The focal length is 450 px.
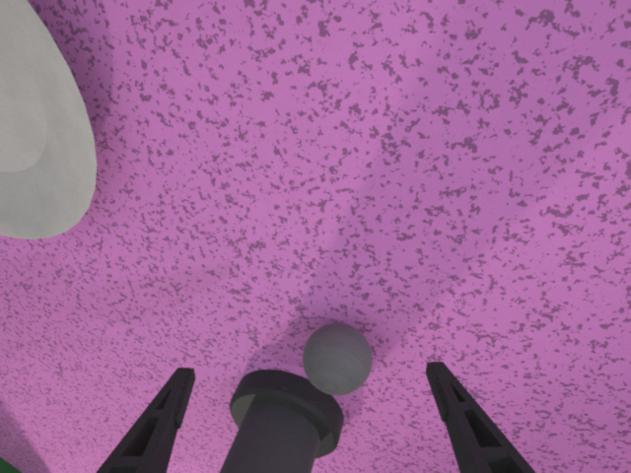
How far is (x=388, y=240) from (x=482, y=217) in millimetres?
49

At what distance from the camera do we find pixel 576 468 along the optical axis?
0.306 meters

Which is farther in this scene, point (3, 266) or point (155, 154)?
point (3, 266)

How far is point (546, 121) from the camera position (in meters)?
0.182

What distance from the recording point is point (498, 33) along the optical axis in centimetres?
16.9

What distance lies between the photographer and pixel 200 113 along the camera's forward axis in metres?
0.226

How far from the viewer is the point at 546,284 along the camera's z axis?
0.227m

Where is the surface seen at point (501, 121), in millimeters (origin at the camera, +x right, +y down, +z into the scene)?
(78, -48, 187)

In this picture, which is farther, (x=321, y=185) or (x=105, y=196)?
(x=105, y=196)

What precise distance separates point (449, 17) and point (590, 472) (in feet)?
1.016

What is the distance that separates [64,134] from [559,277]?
0.270m

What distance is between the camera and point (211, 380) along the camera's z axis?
1.225 ft

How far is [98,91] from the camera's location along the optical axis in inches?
9.26

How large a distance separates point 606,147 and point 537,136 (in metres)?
0.026

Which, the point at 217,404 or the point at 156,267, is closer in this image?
the point at 156,267

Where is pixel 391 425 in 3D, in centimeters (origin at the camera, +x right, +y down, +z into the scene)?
(5.8, 14.2, 33.8)

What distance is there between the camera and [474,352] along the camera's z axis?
0.269m
